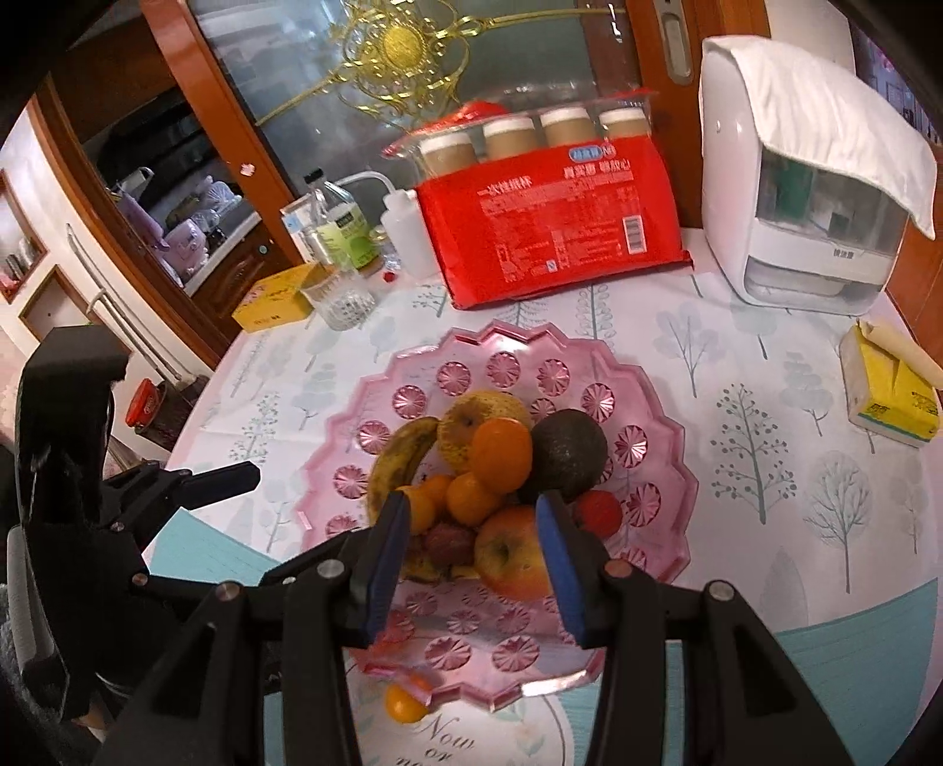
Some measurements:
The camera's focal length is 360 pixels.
The distance from the camera to the small orange fruit seen at (502, 448) is 20.2 cm.
The breadth of the small orange fruit seen at (502, 448) is about 3.8 cm.
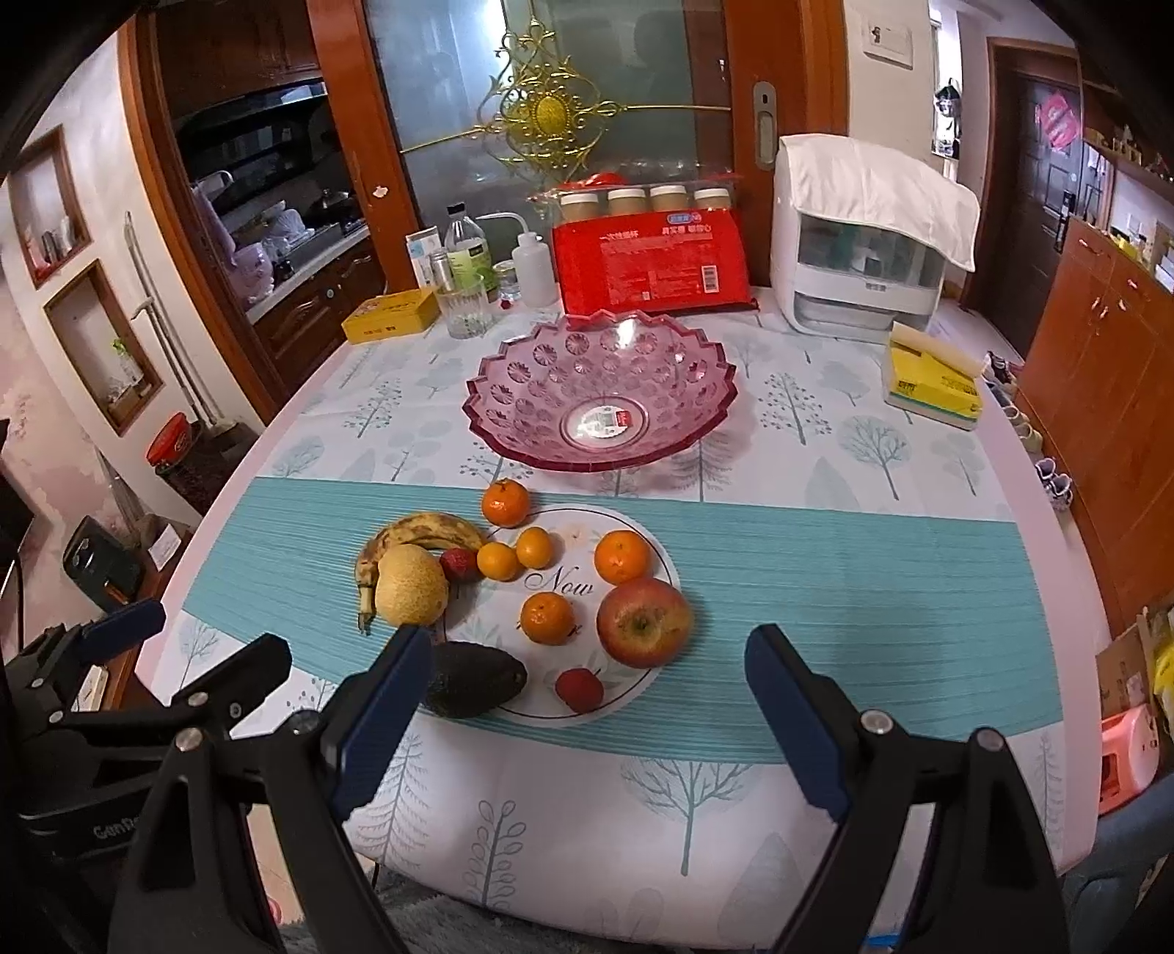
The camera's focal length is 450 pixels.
The distance from the camera to the avocado is 28.3 cm.
